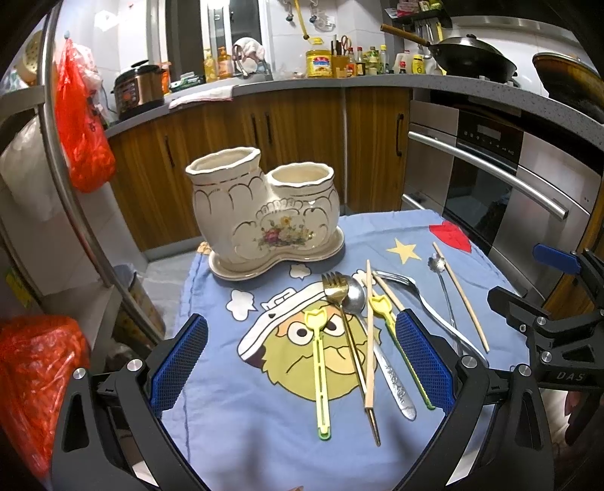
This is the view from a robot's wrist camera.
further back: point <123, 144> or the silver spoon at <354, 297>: point <123, 144>
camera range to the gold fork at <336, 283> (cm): 26.1
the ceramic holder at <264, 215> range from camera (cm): 24.3
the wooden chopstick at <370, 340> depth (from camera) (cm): 20.7
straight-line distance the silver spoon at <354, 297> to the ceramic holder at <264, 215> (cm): 13.2
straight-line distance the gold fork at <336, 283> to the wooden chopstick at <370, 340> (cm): 7.8
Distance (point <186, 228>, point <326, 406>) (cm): 116.0
